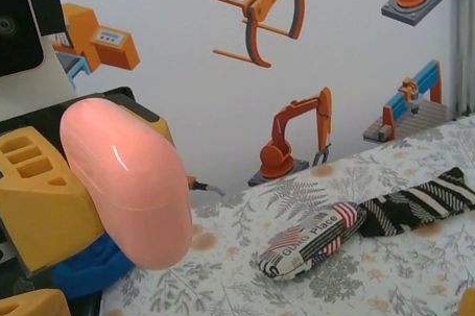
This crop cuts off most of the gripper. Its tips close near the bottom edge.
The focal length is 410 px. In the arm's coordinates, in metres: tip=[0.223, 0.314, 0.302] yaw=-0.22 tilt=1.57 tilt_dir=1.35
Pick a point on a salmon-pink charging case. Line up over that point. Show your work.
Salmon-pink charging case: at (131, 171)
Where the gripper would land: below the picture
Gap right in the picture ≈ -0.028 m
Gap up in the picture ≈ 0.024 m
Picture right, in the arm's axes = (cos(yaw), sin(yaw)) = (cos(-0.22), sin(-0.22)) = (0.976, -0.218)
Picture up, in the arm's axes = (-sin(yaw), cos(yaw)) = (0.218, 0.976)
Move = gap right × picture right + gap up × picture up = -0.028 × (0.976, -0.218) + 0.024 × (0.218, 0.976) = (-0.022, 0.030) m
New position = tip + move = (0.223, 0.314) + (-0.022, 0.030) = (0.201, 0.344) m
Distance to move = √((-0.022)² + 0.030²) = 0.037 m
Lined up before the move (within 0.02 m)? 0.037 ≥ 0.02, so no
